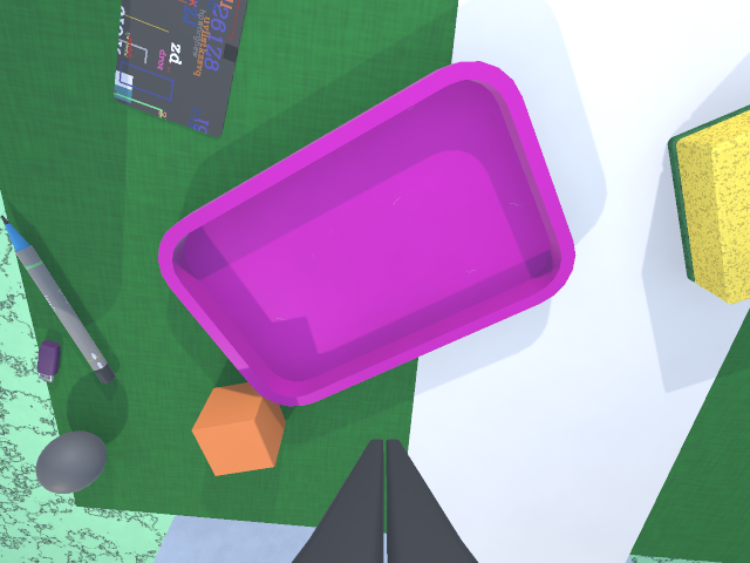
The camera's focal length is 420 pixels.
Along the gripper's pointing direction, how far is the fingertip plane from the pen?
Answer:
5.6 inches
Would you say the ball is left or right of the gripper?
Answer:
left
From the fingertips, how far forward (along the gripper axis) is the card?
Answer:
6.0 inches
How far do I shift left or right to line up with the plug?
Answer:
8.5 inches left
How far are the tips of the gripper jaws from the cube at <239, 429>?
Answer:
7.0 inches
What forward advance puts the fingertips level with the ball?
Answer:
4.6 inches
